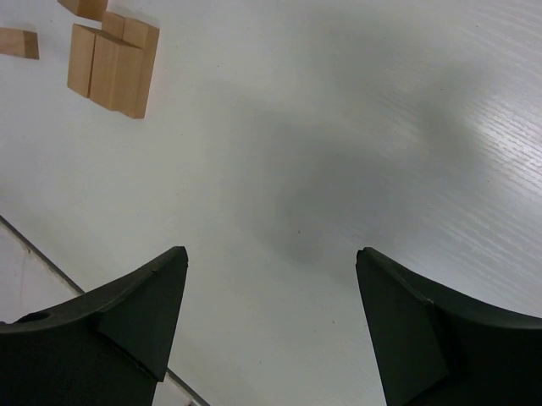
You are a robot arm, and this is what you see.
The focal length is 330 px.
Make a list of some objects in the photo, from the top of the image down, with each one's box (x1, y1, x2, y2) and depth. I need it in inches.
- wooden block: [102, 11, 125, 39], 10.5 in
- wooden block: [120, 19, 159, 118], 10.1 in
- wooden block: [67, 25, 101, 97], 10.1 in
- wooden block: [0, 28, 39, 59], 12.6 in
- wooden block: [90, 35, 143, 111], 9.6 in

